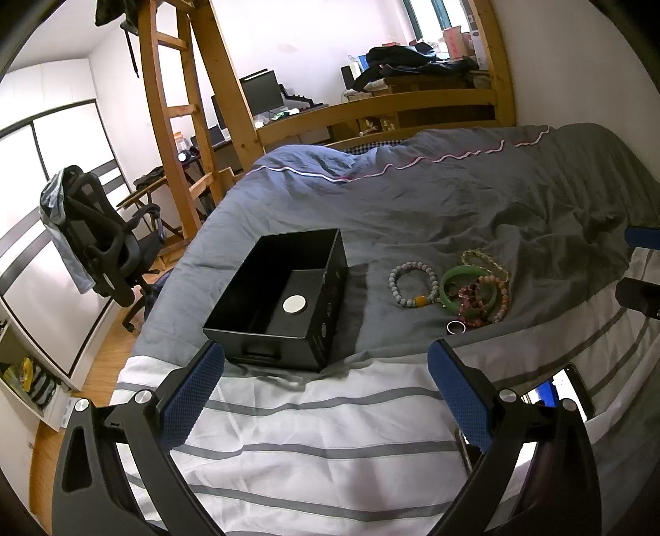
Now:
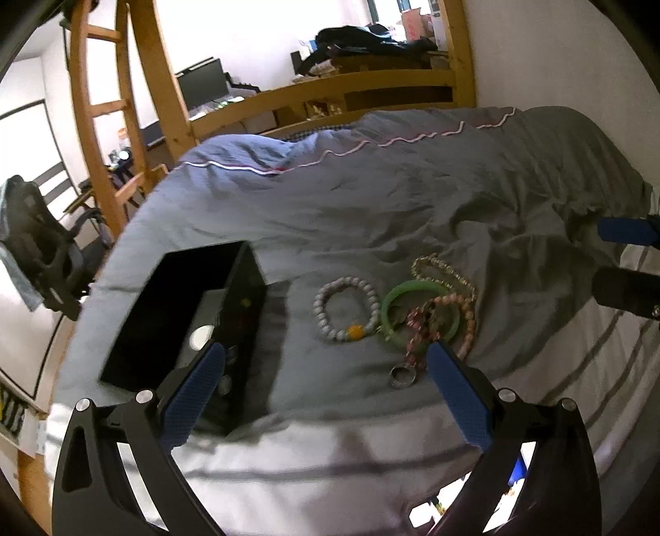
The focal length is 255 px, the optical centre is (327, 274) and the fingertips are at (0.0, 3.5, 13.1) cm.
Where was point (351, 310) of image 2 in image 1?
[416, 286]
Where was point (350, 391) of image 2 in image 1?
[419, 338]
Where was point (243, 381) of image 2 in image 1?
[332, 335]
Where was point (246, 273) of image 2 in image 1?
[338, 253]
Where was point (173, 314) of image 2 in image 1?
[266, 285]
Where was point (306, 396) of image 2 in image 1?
[386, 341]
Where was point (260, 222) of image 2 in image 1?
[338, 219]
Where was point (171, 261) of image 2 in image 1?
[266, 242]
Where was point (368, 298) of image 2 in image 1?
[429, 277]
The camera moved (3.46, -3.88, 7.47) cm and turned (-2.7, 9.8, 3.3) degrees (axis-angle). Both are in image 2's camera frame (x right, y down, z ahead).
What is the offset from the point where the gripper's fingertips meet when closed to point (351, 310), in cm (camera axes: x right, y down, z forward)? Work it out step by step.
Match in image 1: (416, 286)
Lens distortion: small
With the camera's turn undone = (416, 286) rotated by (2.7, -9.8, -3.3) degrees = (370, 270)
Shift in y = 270 - 310 = -40 px
Pixels from centre = 270 - 274 = -4 px
Depth = (focal length * move down - pixels from centre * move ahead) / shift = (255 * (-3.88) - (-4) * 7.47) / (-40) = (-989.4 - (-29.88)) / (-40) = -959.52 / (-40) = 24.0 cm
Right of the camera = (x - centre x) * depth / focal length = (351 - 327) * 24.0 / 255 = 2.3 cm
Down from the camera = (y - centre y) * depth / focal length = (310 - 274) * 24.0 / 255 = 3.4 cm
From the fingertips = (right, down, depth) - fingertips = (2.3, 3.4, 24.0) - (0.0, 3.5, 13.1) = (2.3, -0.1, 10.9) cm
Would the fingertips close on that exact spot? no
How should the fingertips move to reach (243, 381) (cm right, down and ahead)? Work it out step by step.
Match in image 1: (332, 335)
Lens distortion: too large to triangulate
Estimated depth ≈ 19.5 cm
Right of the camera ≈ -7.1 cm
Down from the camera ≈ 9.1 cm
From the fingertips = (right, down, depth) - fingertips = (-7.1, 9.1, 19.5) - (0.0, 3.5, 13.1) = (-7.1, 5.6, 6.4) cm
Would the fingertips close on that exact spot? no
